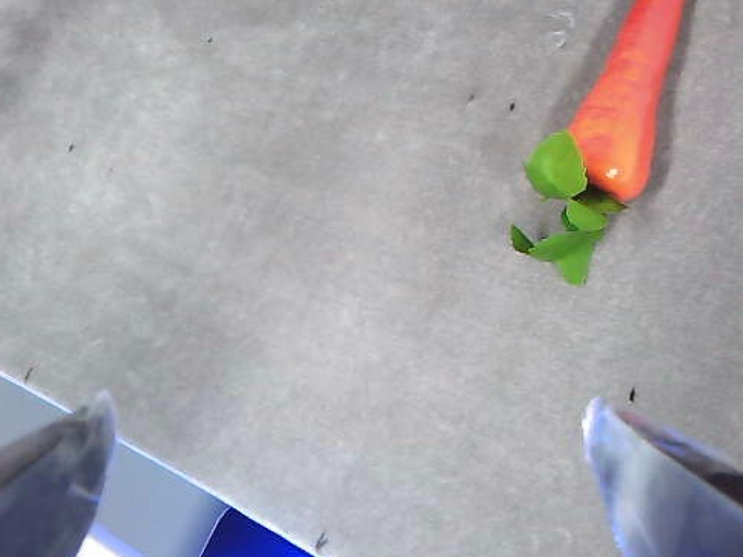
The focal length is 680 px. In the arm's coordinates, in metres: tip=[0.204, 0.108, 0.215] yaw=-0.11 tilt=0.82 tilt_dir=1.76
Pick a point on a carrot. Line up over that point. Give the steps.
Carrot: at (612, 127)
Going straight down, the gripper lands at: (485, 511)
Offset right in the image ≈ 0.075 m
Offset up in the image ≈ 0.163 m
Image right, in the arm's axes = (cos(yaw), sin(yaw)) = (cos(-0.11), sin(-0.11)) = (0.994, -0.110)
Image up, in the arm's axes = (-sin(yaw), cos(yaw)) = (0.110, 0.994)
Move = offset right × image right + offset up × image up = 0.075 × (0.994, -0.110) + 0.163 × (0.110, 0.994) = (0.092, 0.154) m
Target = tip + move = (0.204, 0.108) + (0.092, 0.154) = (0.296, 0.262) m
Length of the move = √(0.092² + 0.154²) = 0.179 m
Lined up before moving (within 0.02 m)? 0.179 ≥ 0.02, so no
